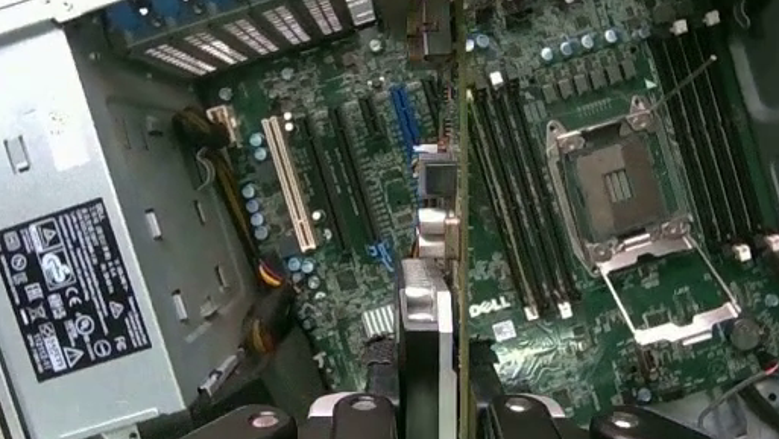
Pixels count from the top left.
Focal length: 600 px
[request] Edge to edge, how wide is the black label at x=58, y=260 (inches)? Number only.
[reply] 1.9
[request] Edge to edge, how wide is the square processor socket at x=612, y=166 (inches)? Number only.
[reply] 3.0
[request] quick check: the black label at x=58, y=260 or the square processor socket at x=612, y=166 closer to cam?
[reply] black label
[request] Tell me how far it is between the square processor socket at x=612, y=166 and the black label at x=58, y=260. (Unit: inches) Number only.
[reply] 12.1
